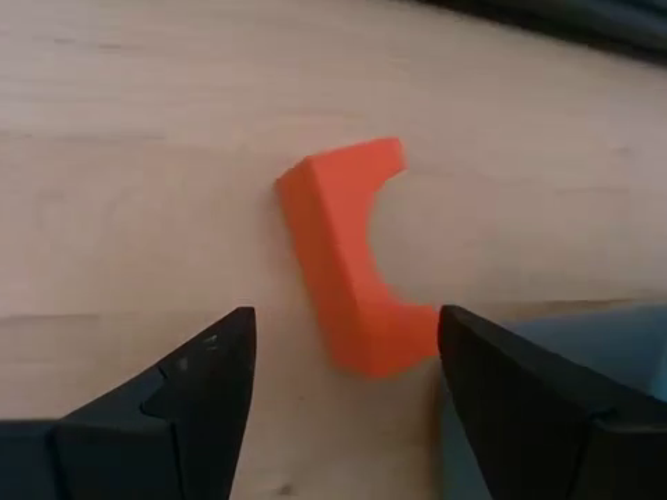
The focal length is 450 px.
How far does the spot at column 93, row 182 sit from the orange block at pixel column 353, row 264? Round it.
7 cm
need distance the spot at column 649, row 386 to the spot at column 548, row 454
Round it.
4 cm
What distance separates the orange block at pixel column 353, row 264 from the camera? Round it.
12 cm
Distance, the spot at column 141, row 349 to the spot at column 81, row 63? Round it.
8 cm
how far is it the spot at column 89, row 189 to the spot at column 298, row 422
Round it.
9 cm
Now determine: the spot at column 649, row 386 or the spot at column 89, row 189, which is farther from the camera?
The spot at column 89, row 189
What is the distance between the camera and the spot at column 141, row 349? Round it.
12 cm
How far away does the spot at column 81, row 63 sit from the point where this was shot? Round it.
12 cm
